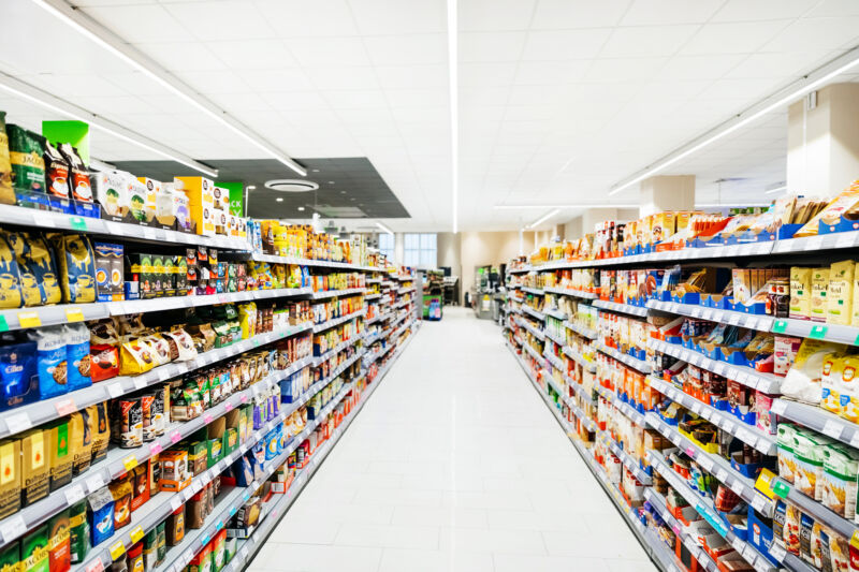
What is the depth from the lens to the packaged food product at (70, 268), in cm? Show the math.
Edges: (69, 234), (84, 303)
Real size parallel to the image plane ≈ 25.0 cm
Size in pixels = √((84 - 69)² + (303 - 234)²) = 71 px
Focal length ≈ 430 px
Distance = focal length × real size / size in pixels = 430 × 25.0 / 71 = 151.4 cm
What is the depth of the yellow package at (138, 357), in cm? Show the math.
Edges: (136, 338), (136, 375)
Real size parallel to the image plane ≈ 14.9 cm
Size in pixels = 375 - 338 = 37 px
Distance = focal length × real size / size in pixels = 430 × 14.9 / 37 = 173.2 cm
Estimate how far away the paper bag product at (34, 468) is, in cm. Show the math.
Edges: (35, 429), (35, 502)
Real size parallel to the image plane ≈ 22.6 cm
Size in pixels = 502 - 429 = 73 px
Distance = focal length × real size / size in pixels = 430 × 22.6 / 73 = 133.1 cm
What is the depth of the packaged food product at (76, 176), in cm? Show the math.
Edges: (68, 143), (85, 203)
Real size parallel to the image plane ≈ 22.5 cm
Size in pixels = √((85 - 68)² + (203 - 143)²) = 62 px
Distance = focal length × real size / size in pixels = 430 × 22.5 / 62 = 156.0 cm
